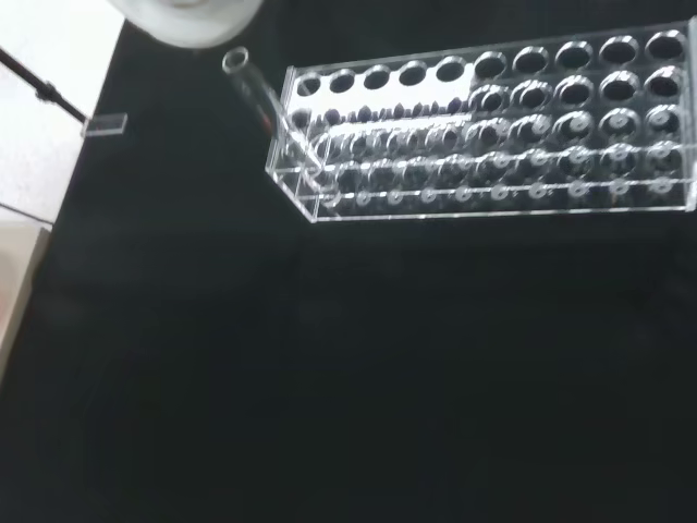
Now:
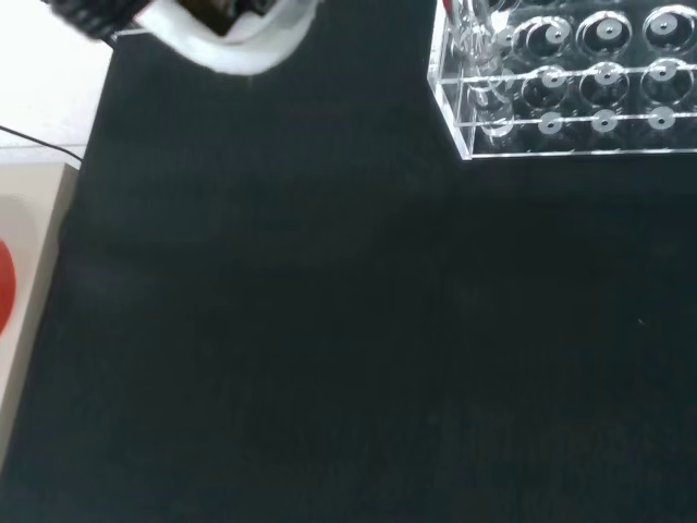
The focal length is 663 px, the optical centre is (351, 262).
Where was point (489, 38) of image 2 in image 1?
[308, 144]
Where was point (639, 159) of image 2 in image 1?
[417, 221]
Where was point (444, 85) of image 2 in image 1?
[278, 173]
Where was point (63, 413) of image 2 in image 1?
[27, 407]
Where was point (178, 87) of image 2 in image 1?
[125, 172]
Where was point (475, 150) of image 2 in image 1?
[318, 216]
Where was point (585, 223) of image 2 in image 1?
[381, 263]
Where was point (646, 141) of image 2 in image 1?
[421, 209]
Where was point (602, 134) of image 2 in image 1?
[395, 205]
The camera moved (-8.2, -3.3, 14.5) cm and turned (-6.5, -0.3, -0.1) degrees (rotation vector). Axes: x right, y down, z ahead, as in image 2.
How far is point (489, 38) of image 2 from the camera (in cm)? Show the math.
In image 1: (308, 144)
Lens distortion: small
Corrected for the turn = (308, 144) rotated by (6.5, 0.3, 0.1) degrees = (311, 64)
Disparity in x = 311 - 489 = -178 px
Pixels from centre = 311 - 351 = -40 px
Depth = (focal length × move right - pixels from centre × move ahead) / disparity = (663 × (-8.2) - (-40) × 14.5) / (-178) = (-5436.6 - (-580)) / (-178) = -4856.6 / (-178) = 27.3 cm
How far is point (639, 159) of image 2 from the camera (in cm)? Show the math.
In image 1: (417, 221)
Lens distortion: small
Corrected for the turn = (417, 221) rotated by (6.5, 0.3, 0.1) degrees = (422, 145)
Disparity in x = 422 - 639 = -217 px
Pixels from centre = 422 - 351 = 71 px
Depth = (focal length × move right - pixels from centre × move ahead) / disparity = (663 × (-8.2) - 71 × 14.5) / (-217) = (-5436.6 - 1029.5) / (-217) = -6466.1 / (-217) = 29.8 cm
